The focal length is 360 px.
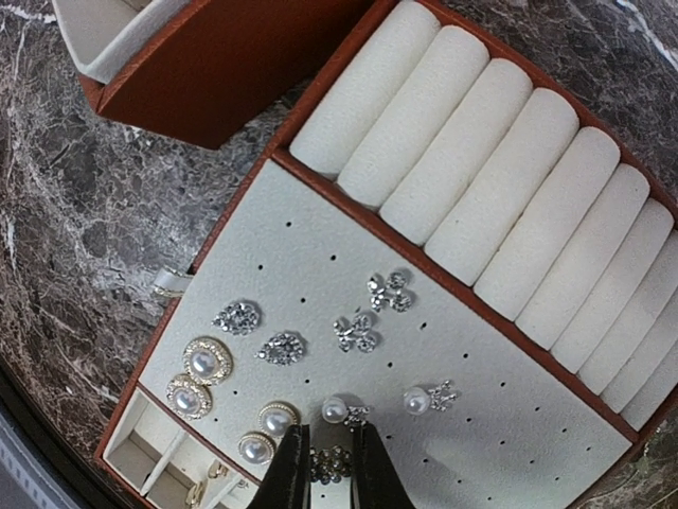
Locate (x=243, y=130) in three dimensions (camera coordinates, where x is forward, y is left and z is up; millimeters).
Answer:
(117, 29, 42)

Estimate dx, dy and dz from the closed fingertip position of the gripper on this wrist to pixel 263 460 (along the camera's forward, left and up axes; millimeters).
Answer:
(3, 20, -10)

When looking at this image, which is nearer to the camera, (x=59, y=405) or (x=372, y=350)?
(x=372, y=350)

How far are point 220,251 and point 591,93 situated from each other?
0.130m

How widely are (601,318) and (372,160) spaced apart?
78mm

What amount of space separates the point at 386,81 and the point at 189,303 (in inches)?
3.18

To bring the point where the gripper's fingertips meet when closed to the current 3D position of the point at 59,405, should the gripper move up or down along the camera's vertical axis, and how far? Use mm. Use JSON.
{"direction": "down", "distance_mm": 33}

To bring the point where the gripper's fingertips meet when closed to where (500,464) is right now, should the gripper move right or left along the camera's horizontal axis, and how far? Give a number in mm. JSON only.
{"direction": "right", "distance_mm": 53}

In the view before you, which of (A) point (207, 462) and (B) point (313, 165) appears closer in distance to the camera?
(B) point (313, 165)

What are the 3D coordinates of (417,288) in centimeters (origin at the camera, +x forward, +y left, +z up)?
(9.0, -2.2, -0.8)

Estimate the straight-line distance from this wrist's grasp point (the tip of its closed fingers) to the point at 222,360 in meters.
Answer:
0.038

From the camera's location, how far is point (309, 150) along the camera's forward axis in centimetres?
9.1

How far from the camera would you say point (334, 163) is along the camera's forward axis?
9.1 centimetres

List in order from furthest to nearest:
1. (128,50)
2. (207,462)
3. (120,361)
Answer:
(120,361) > (207,462) > (128,50)

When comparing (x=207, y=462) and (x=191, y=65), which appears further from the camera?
(x=207, y=462)

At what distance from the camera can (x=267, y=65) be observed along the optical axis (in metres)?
0.091

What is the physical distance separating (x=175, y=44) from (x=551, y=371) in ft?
0.406

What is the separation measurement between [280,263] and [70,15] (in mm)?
87

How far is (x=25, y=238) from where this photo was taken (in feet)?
0.478

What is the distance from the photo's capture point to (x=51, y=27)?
0.132 meters

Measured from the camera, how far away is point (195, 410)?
9.8cm

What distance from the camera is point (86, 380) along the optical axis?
14.6 centimetres

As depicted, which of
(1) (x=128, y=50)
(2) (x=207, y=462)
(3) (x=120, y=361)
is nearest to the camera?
(1) (x=128, y=50)

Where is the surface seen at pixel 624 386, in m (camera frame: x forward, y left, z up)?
(0.082, -0.092, -0.041)

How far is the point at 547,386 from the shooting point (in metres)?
0.086

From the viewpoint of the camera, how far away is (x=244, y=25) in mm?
70

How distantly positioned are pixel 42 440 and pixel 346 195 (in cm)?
24.6
